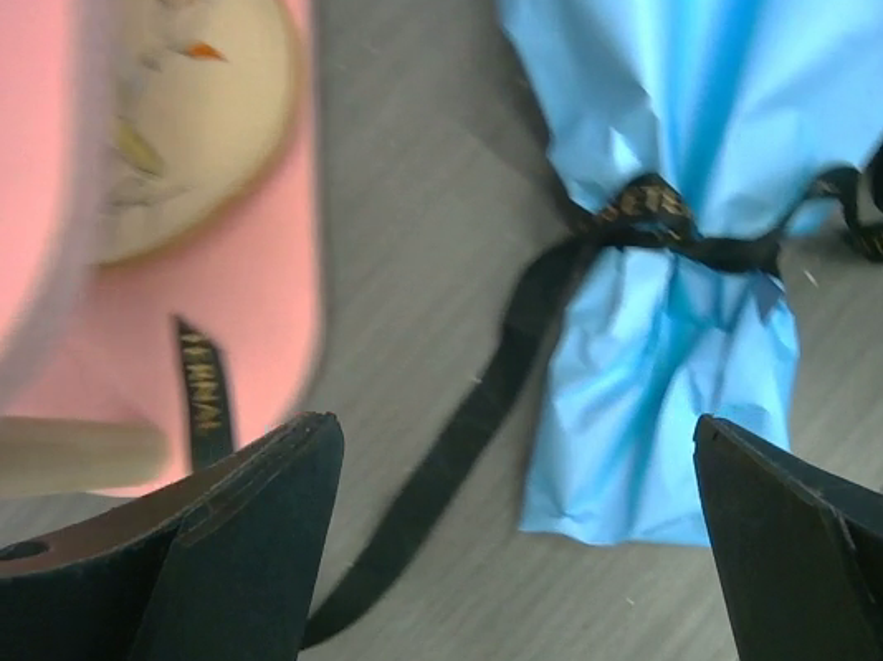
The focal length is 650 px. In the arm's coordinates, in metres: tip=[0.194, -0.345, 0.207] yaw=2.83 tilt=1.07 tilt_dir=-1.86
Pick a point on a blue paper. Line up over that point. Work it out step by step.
Blue paper: pixel (730, 71)
Going straight down, the gripper lands at: (533, 453)
Error right in the picture: about 0.082 m
Error up in the picture: about 0.151 m
Picture right, in the arm's axes = (cos(yaw), sin(yaw)) = (cos(2.83), sin(2.83)) = (-0.952, 0.307)
Picture up, in the arm's axes = (-sin(yaw), cos(yaw)) = (-0.307, -0.952)
Move = error right * picture right + error up * picture up = 0.082 * (-0.952, 0.307) + 0.151 * (-0.307, -0.952) = (-0.124, -0.119) m
New position = tip + move = (0.194, -0.345) + (-0.124, -0.119) = (0.070, -0.464) m
Distance to move = sqrt((-0.124)^2 + (-0.119)^2) = 0.172 m
Lined up already (within 0.02 m)? 0.172 >= 0.02, so no
